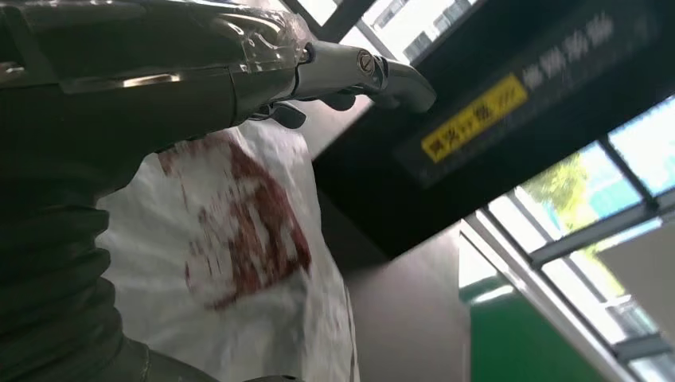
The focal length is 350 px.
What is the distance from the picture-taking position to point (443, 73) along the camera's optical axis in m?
0.282

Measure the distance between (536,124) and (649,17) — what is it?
9.0 centimetres

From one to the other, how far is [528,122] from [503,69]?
4.9 cm

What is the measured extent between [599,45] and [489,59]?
0.230 ft

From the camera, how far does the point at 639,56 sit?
0.232 metres

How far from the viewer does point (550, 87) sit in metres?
0.260

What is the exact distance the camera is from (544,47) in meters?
0.248

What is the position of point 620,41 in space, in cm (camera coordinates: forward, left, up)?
(23.1, -19.2, 10.3)

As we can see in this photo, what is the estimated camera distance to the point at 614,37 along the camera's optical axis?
0.231 meters

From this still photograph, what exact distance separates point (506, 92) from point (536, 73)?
0.024 meters

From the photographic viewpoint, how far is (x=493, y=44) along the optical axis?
25.9cm

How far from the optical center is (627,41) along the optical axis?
0.230 meters

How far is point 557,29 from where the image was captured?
9.47 inches

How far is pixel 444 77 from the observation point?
28.3 cm

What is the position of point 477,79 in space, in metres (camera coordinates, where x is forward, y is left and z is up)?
(0.275, -0.112, 0.092)

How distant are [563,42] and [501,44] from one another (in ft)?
0.133

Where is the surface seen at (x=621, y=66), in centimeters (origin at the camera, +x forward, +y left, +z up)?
(23.8, -19.8, 8.9)
